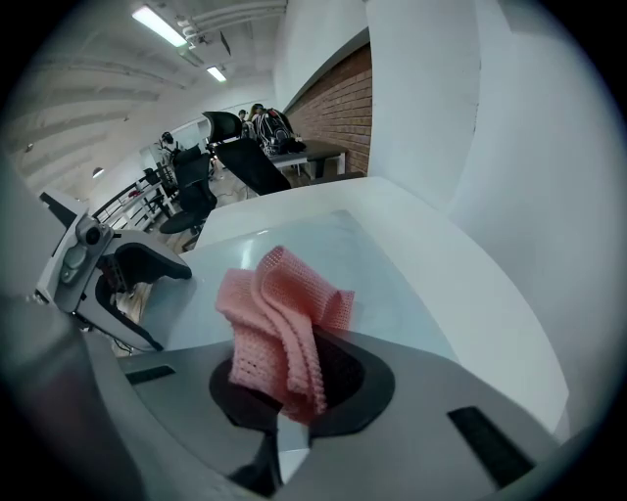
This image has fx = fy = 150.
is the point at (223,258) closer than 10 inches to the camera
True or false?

true

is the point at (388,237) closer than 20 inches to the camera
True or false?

true

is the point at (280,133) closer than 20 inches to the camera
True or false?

false

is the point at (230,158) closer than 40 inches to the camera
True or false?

true

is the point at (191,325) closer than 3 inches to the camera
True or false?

false

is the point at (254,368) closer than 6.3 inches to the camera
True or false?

true

